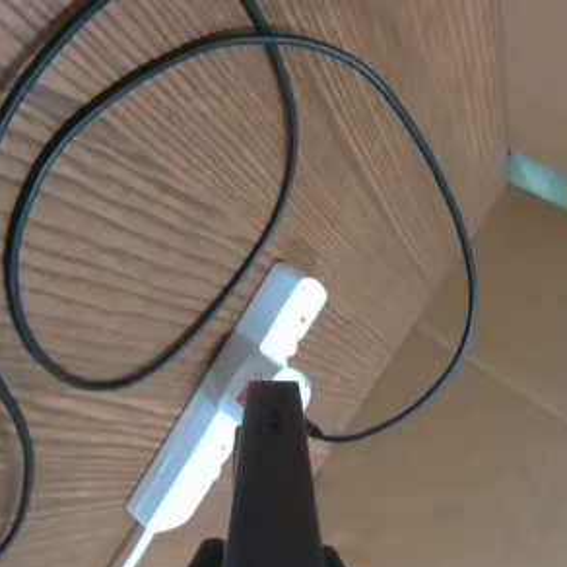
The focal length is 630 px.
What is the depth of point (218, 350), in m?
0.425
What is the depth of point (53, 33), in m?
0.212
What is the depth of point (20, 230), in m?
0.241
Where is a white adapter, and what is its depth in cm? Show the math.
Location: (274, 323)
Edges: (169, 529), (321, 284)
Apparent size = √((321 − 169)² + (529 − 284)²) = 288 px
Physical size ≈ 20.6 cm
Distance from the camera = focal length × physical size / apparent size = 630 × 20.6 / 288 = 45.1 cm
